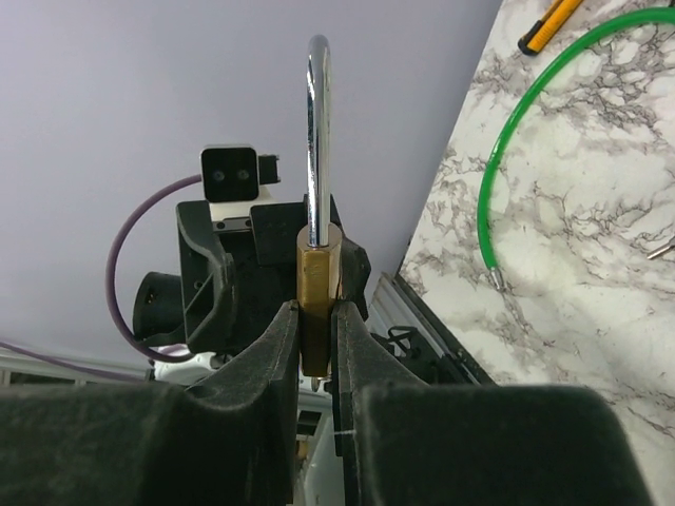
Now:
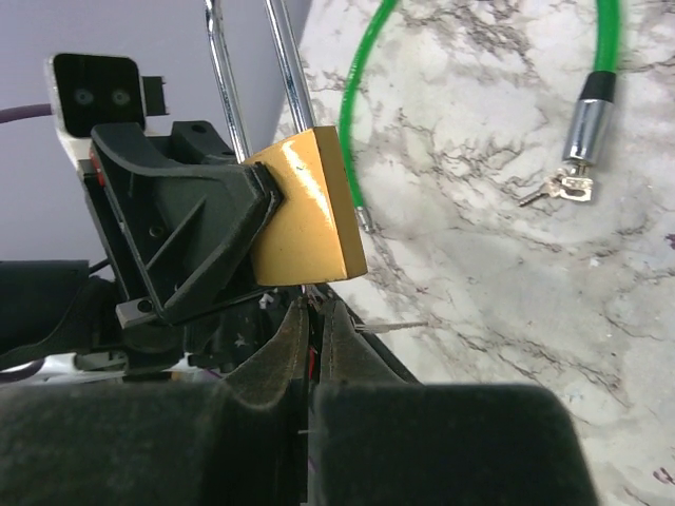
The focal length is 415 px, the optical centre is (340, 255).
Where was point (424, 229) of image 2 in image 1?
[553, 285]
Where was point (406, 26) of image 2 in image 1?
[543, 115]
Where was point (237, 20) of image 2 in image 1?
[400, 121]
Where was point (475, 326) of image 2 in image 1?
[603, 378]
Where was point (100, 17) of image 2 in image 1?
[301, 122]
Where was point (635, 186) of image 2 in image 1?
out of view
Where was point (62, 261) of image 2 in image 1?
moved
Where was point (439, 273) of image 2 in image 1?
[567, 326]
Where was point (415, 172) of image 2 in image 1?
[546, 235]
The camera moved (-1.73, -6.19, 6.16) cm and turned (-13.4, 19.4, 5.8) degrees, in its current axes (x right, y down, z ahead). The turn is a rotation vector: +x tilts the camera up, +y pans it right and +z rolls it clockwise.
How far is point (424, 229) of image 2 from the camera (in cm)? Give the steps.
Match in image 1: (553, 285)
Lens distortion: small
Corrected for the turn = (553, 285) rotated by (13.4, -19.4, -5.8) degrees = (395, 175)
Shift in y = 175 - 229 = -54 px
Pixels from centre = 175 - 255 = -80 px
Depth = (focal length × move down - pixels from centre × move ahead) / shift = (415 × (-6.19) - (-80) × 6.16) / (-54) = (-2568.85 - (-492.8)) / (-54) = -2076.05 / (-54) = 38.4 cm
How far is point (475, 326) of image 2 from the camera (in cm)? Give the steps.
Match in image 1: (603, 378)
Lens distortion: small
Corrected for the turn = (603, 378) rotated by (13.4, -19.4, -5.8) degrees = (435, 251)
Shift in y = 251 - 326 = -75 px
Pixels from centre = 251 - 255 = -4 px
Depth = (focal length × move down - pixels from centre × move ahead) / shift = (415 × (-6.19) - (-4) × 6.16) / (-75) = (-2568.85 - (-24.64)) / (-75) = -2544.21 / (-75) = 33.9 cm
